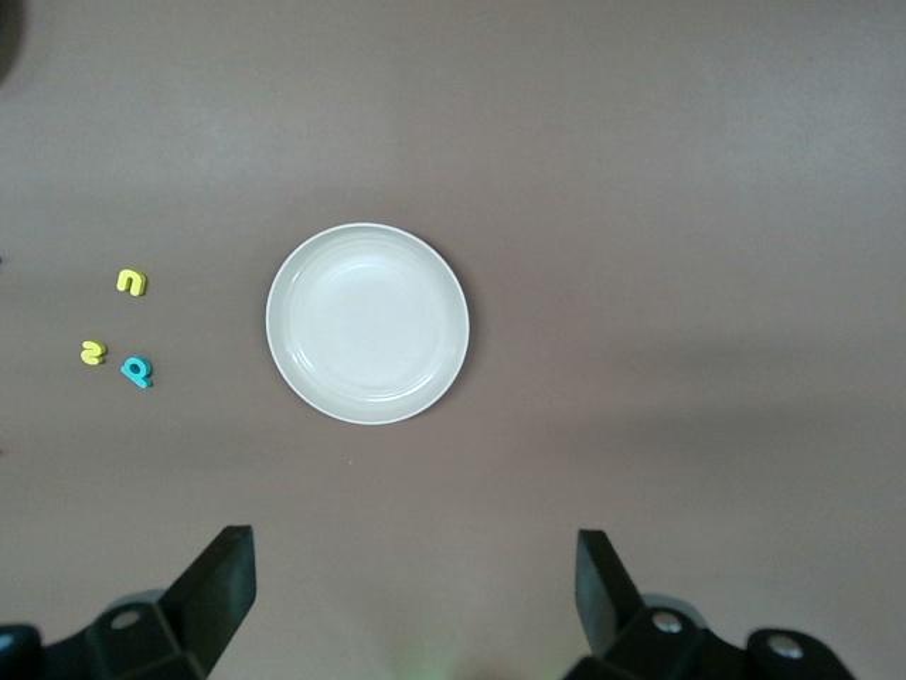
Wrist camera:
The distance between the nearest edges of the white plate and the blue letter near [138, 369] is 140 millimetres.
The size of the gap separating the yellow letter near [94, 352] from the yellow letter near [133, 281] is 62 millimetres.
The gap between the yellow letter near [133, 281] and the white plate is 134 millimetres.
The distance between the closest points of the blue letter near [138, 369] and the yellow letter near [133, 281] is 63 millimetres.
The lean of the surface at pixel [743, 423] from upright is 90°.
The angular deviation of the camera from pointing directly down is 12°.
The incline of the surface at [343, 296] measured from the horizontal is 1°.
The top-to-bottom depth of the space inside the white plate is 16 millimetres.
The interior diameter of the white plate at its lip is 187 millimetres.
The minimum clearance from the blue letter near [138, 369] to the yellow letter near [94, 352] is 22 millimetres.
